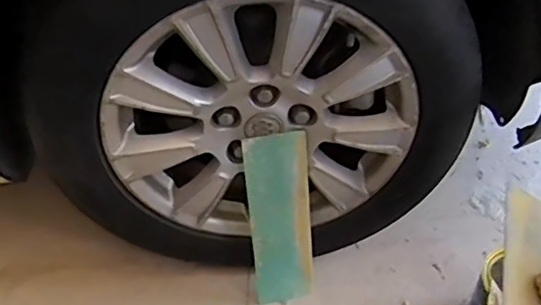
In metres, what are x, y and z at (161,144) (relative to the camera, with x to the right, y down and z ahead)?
(-0.161, -0.012, 0.877)

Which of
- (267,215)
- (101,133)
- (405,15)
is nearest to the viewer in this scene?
(405,15)

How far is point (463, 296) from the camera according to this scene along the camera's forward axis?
1.058 metres

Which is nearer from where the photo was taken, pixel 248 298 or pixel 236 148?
pixel 236 148

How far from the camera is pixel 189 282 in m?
1.058

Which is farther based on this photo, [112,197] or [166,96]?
[112,197]

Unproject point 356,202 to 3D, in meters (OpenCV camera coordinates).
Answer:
(0.149, 0.086, 0.995)

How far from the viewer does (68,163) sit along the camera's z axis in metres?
0.858

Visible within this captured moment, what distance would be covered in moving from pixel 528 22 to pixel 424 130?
222mm

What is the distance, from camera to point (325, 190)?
98.1cm

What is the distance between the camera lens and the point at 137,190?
0.934m

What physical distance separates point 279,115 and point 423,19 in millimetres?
254

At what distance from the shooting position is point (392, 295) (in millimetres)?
1056

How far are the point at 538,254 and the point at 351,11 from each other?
1.463 ft

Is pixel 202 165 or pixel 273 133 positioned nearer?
pixel 273 133

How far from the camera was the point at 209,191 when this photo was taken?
0.955 m

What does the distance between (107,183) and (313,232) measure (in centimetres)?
35.7

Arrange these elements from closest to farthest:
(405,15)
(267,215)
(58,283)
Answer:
1. (405,15)
2. (267,215)
3. (58,283)

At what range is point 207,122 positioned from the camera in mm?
868

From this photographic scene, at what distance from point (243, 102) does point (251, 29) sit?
0.109 m

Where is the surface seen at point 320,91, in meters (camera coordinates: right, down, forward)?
(0.074, -0.090, 0.849)

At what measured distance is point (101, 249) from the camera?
3.605 ft

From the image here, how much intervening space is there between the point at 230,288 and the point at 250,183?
9.42 inches
